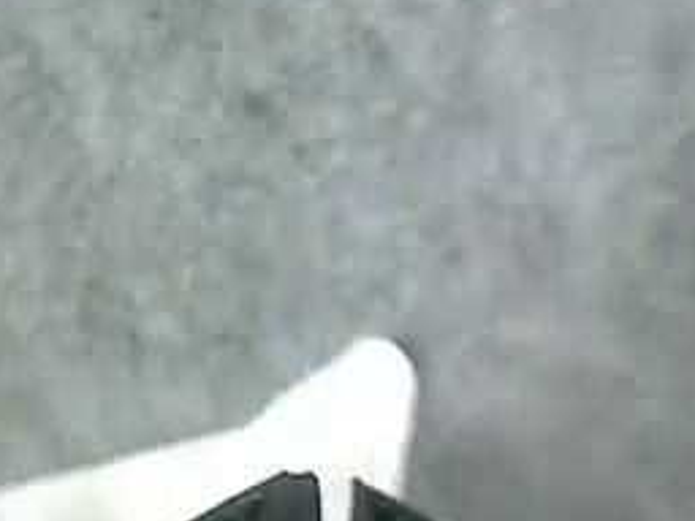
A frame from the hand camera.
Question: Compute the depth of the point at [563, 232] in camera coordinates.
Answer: Somewhere near 15.3cm.

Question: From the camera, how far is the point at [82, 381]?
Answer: The camera is 14.2cm from the point at [82, 381].

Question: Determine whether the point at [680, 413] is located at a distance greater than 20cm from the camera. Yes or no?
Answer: no

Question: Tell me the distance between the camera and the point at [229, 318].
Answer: Its depth is about 14.4cm.

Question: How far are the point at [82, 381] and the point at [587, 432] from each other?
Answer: They're about 6.5cm apart.

